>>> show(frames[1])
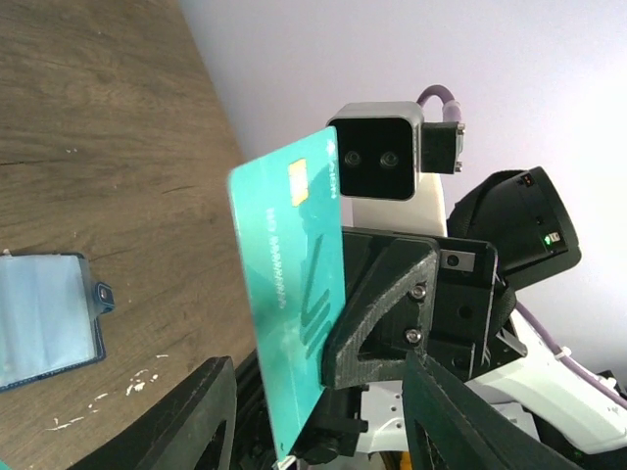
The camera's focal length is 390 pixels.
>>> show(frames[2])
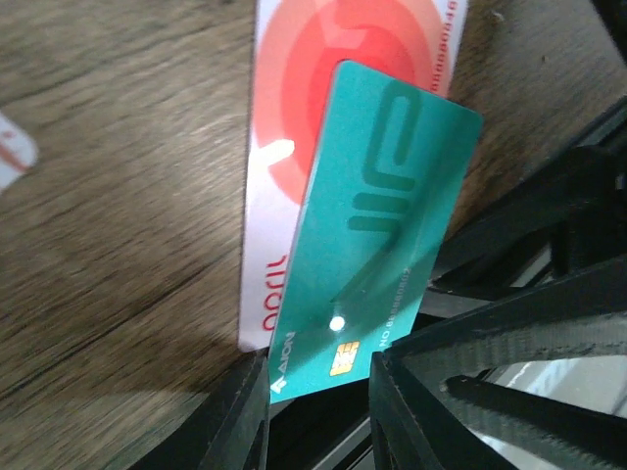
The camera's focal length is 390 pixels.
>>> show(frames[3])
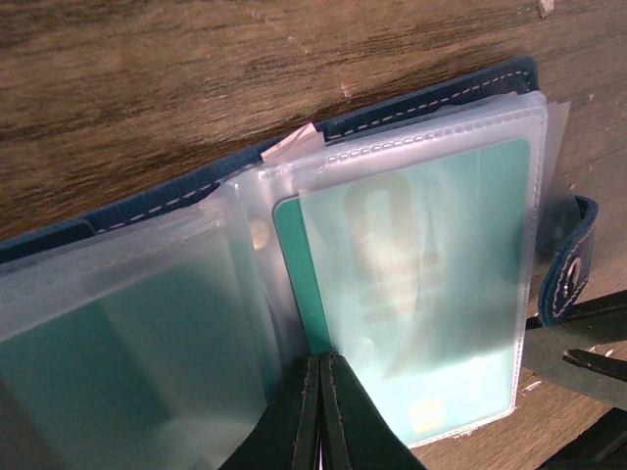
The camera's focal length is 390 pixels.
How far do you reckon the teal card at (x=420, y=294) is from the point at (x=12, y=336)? About 0.078 m
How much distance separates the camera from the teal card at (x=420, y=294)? About 0.089 m
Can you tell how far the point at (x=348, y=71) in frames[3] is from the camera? About 0.073 m
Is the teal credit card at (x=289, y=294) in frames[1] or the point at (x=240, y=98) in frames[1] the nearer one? The teal credit card at (x=289, y=294) in frames[1]
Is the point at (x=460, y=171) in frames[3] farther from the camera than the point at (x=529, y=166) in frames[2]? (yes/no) No
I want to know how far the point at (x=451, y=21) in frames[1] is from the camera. About 0.595 m
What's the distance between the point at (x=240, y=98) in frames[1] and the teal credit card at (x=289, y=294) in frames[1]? About 0.709 m
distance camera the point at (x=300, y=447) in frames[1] About 0.436 m
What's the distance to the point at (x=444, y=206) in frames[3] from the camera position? About 0.080 m
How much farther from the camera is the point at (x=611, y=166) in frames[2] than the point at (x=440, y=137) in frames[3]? 0.039 m
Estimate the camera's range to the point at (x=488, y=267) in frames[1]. About 0.185 m
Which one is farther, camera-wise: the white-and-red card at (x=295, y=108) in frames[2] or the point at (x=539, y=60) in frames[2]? The point at (x=539, y=60) in frames[2]
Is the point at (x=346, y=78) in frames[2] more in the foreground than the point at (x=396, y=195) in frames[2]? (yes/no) Yes
